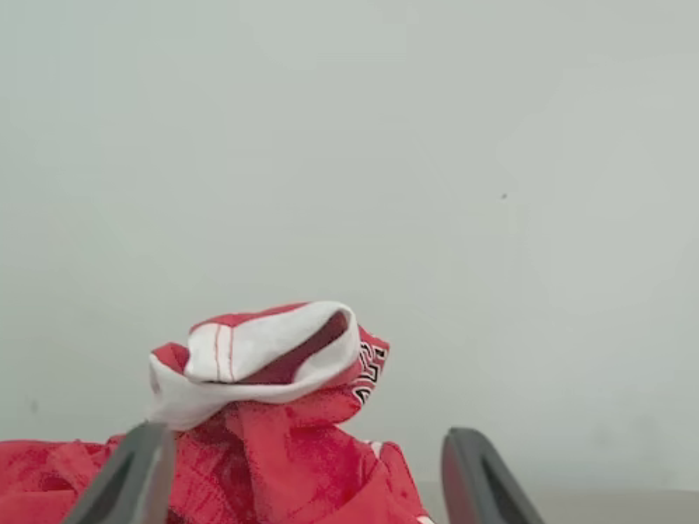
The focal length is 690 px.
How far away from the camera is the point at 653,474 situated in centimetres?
96.9

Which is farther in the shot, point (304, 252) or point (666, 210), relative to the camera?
point (666, 210)

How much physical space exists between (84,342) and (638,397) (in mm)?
683

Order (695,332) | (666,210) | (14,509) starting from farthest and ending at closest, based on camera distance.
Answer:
1. (695,332)
2. (666,210)
3. (14,509)

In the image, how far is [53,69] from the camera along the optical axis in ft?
1.664

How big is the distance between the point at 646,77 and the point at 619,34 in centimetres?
5.6

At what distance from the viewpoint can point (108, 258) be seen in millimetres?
563

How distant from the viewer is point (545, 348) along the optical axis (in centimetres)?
78.8

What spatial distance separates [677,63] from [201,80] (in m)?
0.464

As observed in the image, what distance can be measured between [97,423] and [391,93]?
388mm

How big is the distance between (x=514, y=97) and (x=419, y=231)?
143mm

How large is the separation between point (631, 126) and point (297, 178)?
0.346 metres

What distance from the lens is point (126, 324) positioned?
587mm

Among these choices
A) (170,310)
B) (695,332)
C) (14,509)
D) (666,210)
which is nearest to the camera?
(14,509)

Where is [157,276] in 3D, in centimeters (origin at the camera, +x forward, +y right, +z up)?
(58.5, -16.3, -1.2)

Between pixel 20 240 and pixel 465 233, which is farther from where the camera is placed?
pixel 465 233

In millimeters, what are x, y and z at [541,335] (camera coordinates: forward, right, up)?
(778, 214, -83)

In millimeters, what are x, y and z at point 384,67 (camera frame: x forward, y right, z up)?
(606, 28, 155)

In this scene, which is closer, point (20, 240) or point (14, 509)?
point (14, 509)

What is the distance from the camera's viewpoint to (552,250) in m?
0.738

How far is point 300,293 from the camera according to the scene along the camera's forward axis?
2.105ft

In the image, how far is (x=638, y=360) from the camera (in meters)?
0.854

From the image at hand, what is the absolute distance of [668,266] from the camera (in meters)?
0.814
